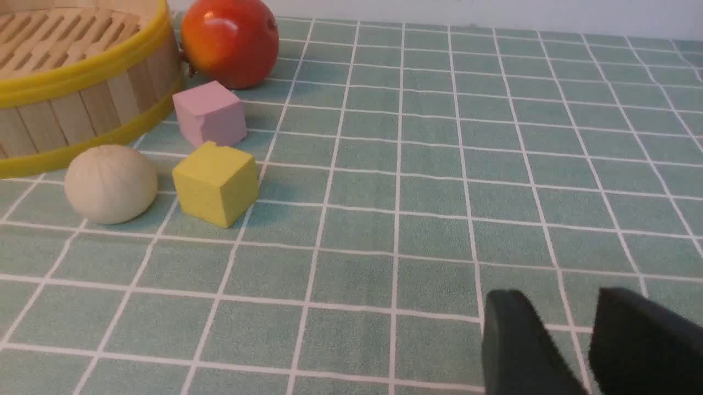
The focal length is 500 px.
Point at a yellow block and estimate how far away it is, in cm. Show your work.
Location: (216, 177)
Opposite edges: (175, 166), (256, 198)
Apparent span = √((256 - 175)² + (198 - 166)²) = 87 px
Physical span ≈ 5.4 cm
Distance from the camera = focal length · physical span / apparent span = 500 · 5.4 / 87 = 31.0 cm
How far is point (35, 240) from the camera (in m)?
0.296
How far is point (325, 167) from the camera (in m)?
0.359
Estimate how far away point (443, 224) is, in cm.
32.3
